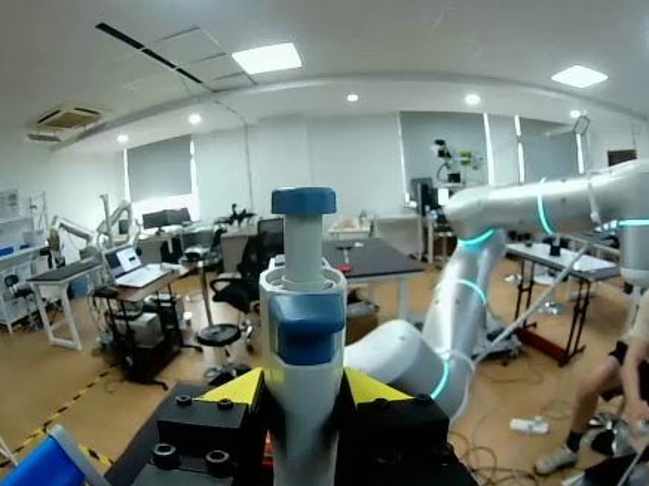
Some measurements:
Operator: distance camera the spot at (107, 431)
[A] 0.90 m [B] 1.32 m
Robot: B
Operator: Compute the norm of the vector from the spot at (107, 431) to the spot at (63, 189).
[A] 2.47 m [B] 1.39 m [C] 4.40 m
Robot: C
Operator: Give me the depth of the spot at (190, 54).
[A] 0.50 m [B] 1.07 m [C] 2.30 m
Robot: C
Operator: The spot at (171, 329) is how far from the camera?
[A] 2.61 m [B] 3.97 m
Robot: A
Operator: What's the camera-distance offset of the spot at (132, 281) beyond the spot at (132, 480)?
[A] 2.49 m [B] 1.49 m
Robot: B
Operator: I want to know how far the spot at (63, 189) is from the camera.
[A] 3.82 m [B] 2.14 m
Robot: A
Operator: Need depth of the spot at (373, 321) from the camera.
[A] 4.63 m [B] 2.34 m
Robot: B
Operator: How far apart are the spot at (132, 281) and the spot at (171, 329) in real space, point to point?
[A] 1.28 m [B] 1.83 m [C] 0.90 m
Robot: C
